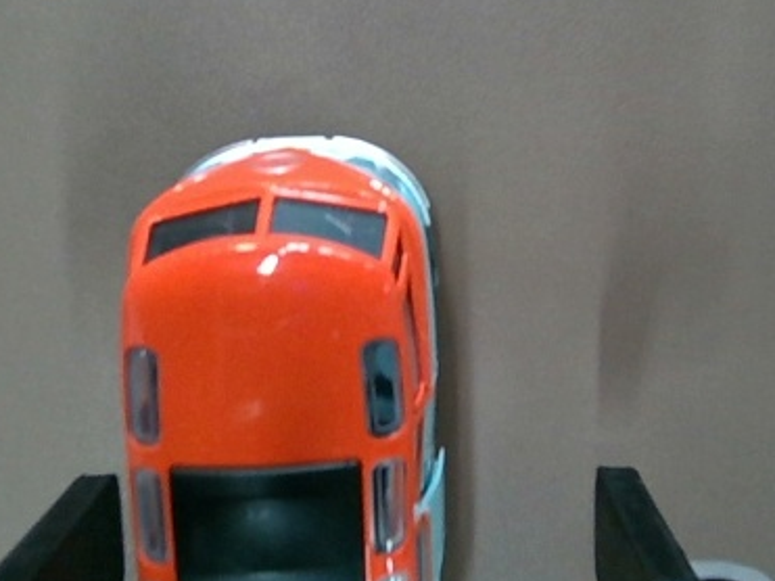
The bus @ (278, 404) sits 11.3 cm from the camera.
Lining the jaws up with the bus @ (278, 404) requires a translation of 0.8 cm left and 3.6 cm up.
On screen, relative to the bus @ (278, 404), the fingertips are lower.
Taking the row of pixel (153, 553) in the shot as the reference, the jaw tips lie above it.
